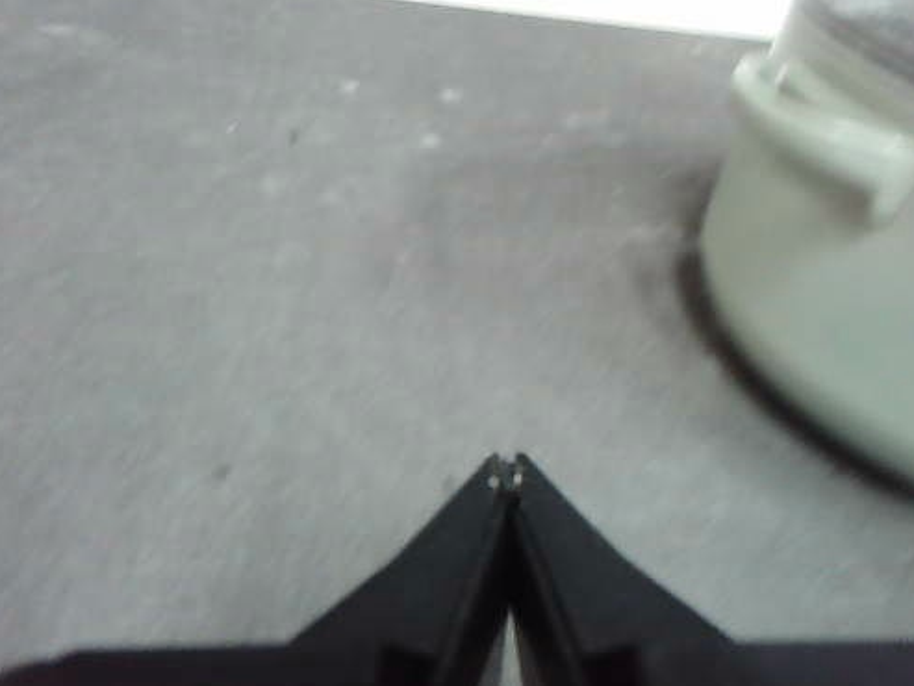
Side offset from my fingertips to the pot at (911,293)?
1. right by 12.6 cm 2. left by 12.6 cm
1.
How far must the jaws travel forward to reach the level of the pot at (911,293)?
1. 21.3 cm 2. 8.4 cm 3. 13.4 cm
3.
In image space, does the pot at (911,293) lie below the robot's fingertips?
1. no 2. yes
1.
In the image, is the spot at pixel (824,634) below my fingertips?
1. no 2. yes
2.
